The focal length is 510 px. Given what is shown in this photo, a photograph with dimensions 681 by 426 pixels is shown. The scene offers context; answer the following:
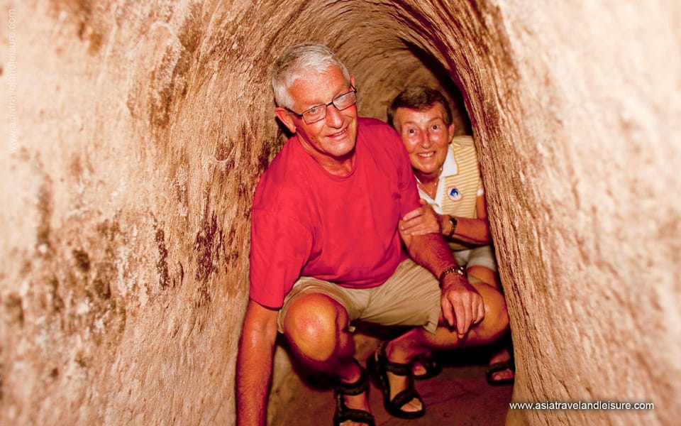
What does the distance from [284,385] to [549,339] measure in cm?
181

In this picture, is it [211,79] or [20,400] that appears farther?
[211,79]

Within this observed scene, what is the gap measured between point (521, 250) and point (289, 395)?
183 cm

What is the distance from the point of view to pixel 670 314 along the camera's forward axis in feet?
3.86

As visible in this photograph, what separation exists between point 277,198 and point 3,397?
139cm

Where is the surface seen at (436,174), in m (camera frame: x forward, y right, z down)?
(3.13, 0.59, -0.24)

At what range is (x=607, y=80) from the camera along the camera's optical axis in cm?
122

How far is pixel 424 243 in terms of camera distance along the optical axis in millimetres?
2891

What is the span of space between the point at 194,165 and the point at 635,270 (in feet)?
5.20

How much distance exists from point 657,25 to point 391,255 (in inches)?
77.5

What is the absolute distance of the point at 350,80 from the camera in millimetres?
2635

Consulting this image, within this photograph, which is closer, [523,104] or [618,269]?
[618,269]

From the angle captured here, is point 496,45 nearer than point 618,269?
No

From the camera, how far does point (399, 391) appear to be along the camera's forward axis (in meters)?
3.02

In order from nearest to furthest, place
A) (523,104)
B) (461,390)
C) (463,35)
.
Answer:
1. (523,104)
2. (463,35)
3. (461,390)

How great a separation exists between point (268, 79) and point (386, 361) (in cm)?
177

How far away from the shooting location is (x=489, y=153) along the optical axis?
222 centimetres

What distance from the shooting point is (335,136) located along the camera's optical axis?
8.10ft

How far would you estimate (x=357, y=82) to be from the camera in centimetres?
354

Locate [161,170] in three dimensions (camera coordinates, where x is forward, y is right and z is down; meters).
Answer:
(1.83, -0.64, -0.15)

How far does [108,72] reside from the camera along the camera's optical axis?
59.9 inches

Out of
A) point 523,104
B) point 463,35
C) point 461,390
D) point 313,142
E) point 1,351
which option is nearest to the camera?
point 1,351

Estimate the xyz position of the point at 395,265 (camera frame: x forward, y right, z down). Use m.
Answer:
(2.95, 0.32, 0.30)
